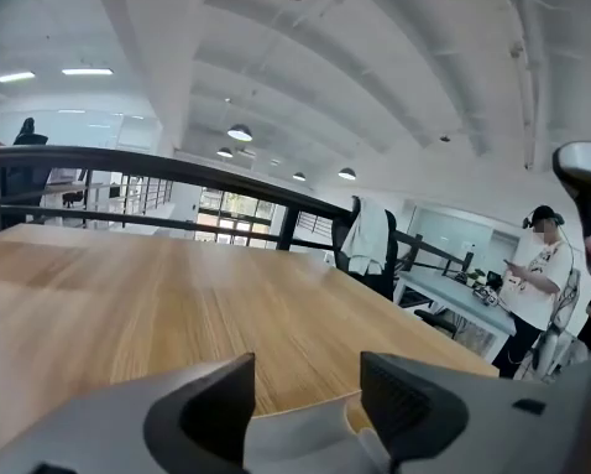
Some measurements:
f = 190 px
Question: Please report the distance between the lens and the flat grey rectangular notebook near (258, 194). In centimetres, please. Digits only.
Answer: No flat grey rectangular notebook in this image.

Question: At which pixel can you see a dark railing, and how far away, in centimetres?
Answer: (158, 172), 59.4 centimeters

